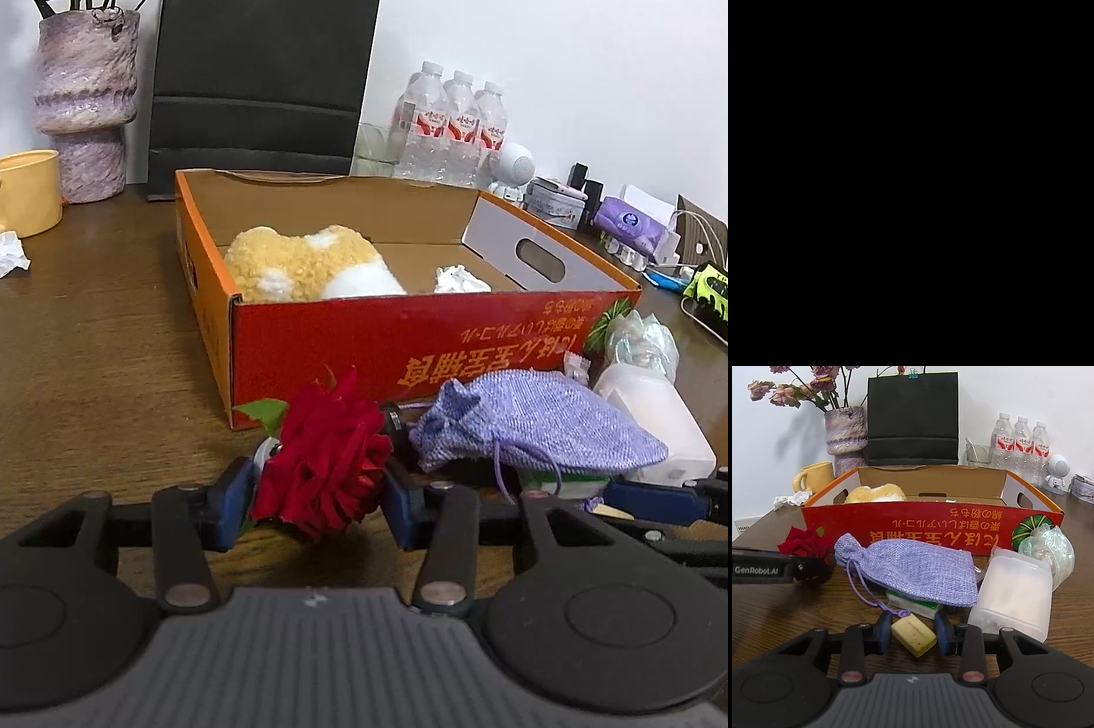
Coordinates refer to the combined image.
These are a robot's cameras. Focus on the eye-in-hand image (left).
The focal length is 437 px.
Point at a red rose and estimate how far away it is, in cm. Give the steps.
Location: (328, 466)
Opposite edges: (280, 437), (384, 470)
Apparent size = sqrt((384 - 280)**2 + (470 - 437)**2) = 109 px
Actual size ~ 3.4 cm
Distance = focal length * actual size / apparent size = 437 * 3.4 / 109 = 13.6 cm
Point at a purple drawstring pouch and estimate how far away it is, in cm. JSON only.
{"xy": [535, 425], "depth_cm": 17.2}
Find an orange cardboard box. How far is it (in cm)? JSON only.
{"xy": [436, 343], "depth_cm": 21.4}
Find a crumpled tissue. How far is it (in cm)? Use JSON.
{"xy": [459, 279], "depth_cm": 31.0}
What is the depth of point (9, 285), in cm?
28.5
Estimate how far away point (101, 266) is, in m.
0.32
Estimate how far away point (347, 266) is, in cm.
25.3
